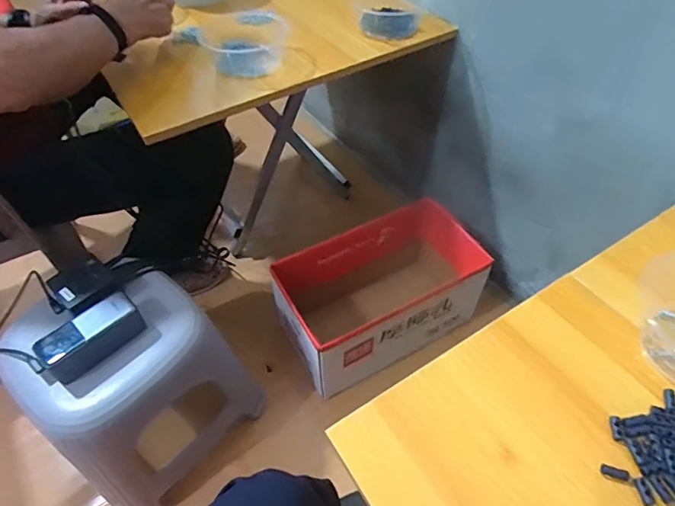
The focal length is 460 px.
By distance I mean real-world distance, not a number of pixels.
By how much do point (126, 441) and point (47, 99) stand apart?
21.50 inches

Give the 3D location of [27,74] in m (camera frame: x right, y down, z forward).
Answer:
(-0.436, -0.252, 0.643)

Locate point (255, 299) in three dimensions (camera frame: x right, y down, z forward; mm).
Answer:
(-191, 109, 1067)

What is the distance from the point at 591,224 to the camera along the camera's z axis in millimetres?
718

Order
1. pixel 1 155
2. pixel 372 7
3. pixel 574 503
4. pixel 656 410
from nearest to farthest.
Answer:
pixel 574 503, pixel 656 410, pixel 1 155, pixel 372 7

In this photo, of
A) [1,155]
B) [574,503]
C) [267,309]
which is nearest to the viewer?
[574,503]

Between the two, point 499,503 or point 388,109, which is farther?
point 388,109

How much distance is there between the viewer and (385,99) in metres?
1.25

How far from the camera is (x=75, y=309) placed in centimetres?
61.4

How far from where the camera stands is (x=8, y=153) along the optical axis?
2.482ft

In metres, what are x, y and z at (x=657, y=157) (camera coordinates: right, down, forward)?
(0.424, -0.126, 0.604)

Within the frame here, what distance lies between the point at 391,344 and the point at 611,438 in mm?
510

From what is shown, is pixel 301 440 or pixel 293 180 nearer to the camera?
pixel 301 440

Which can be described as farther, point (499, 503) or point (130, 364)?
point (130, 364)

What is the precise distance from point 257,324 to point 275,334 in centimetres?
4.8

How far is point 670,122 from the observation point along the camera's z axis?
1.908 ft

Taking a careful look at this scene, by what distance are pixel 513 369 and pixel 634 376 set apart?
0.10 metres

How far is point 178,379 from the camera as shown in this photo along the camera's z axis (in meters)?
0.64

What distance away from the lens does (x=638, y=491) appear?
0.33m

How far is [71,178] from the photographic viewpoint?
759mm

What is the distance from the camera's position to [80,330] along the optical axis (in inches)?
23.09

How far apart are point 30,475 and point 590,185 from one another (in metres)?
1.03

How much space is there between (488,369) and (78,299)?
535mm
